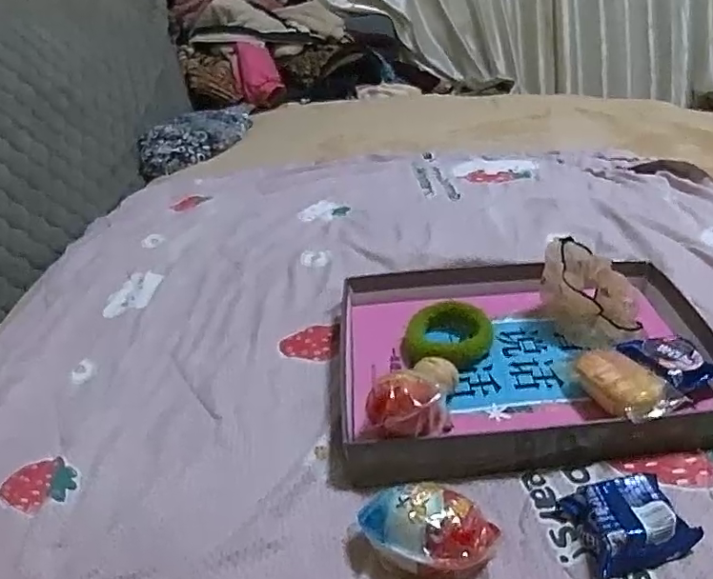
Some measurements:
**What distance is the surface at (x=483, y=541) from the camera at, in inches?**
11.0 in

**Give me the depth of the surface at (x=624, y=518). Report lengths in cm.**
27.7 cm

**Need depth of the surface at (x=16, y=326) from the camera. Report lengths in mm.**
597 mm

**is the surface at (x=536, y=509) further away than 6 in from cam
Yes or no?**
Yes

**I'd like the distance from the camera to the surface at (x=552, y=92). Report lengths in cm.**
260.9 cm

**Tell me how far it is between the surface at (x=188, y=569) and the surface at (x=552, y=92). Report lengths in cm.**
276.6 cm

